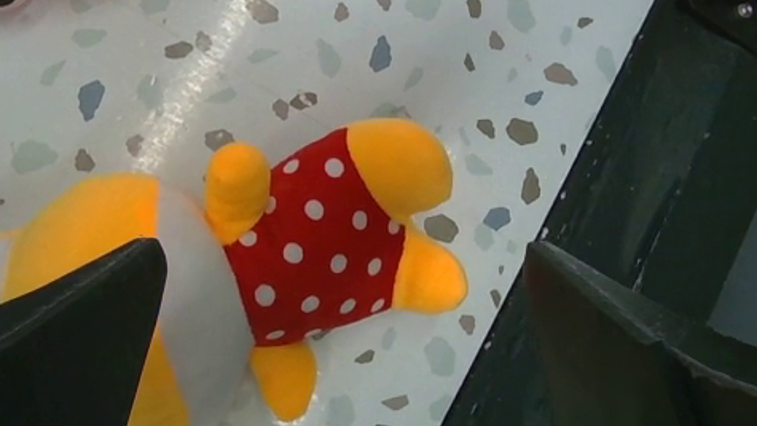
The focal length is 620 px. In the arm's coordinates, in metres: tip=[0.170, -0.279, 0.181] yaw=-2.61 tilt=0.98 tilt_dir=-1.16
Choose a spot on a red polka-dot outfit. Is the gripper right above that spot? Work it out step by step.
Red polka-dot outfit: at (314, 265)
Going straight down, the gripper lands at: (308, 242)
Offset right in the picture ≈ 0.002 m
Offset up in the picture ≈ -0.009 m
Picture right, in the arm's axes = (cos(yaw), sin(yaw)) = (cos(-2.61), sin(-2.61)) = (-0.862, -0.507)
Picture up, in the arm's axes = (-sin(yaw), cos(yaw)) = (0.507, -0.862)
Move = offset right · picture right + offset up · picture up = 0.002 · (-0.862, -0.507) + (-0.009) · (0.507, -0.862) = (-0.006, 0.007) m
Target = tip + move = (0.170, -0.279) + (-0.006, 0.007) = (0.164, -0.272) m
Distance to move = √((-0.006)² + 0.007²) = 0.009 m
Lined up (within 0.02 m)? 0.009 < 0.02, so yes
